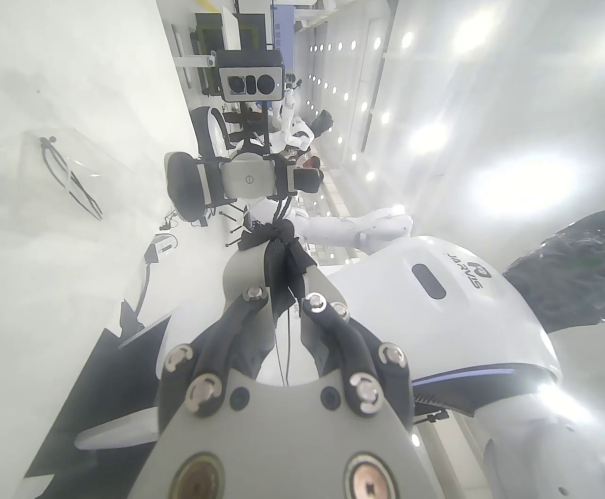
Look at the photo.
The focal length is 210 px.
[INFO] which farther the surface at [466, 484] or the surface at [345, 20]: The surface at [345, 20]
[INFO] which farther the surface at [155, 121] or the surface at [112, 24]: The surface at [155, 121]
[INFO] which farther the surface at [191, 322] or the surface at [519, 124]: The surface at [519, 124]
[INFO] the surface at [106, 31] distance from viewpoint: 0.302 meters
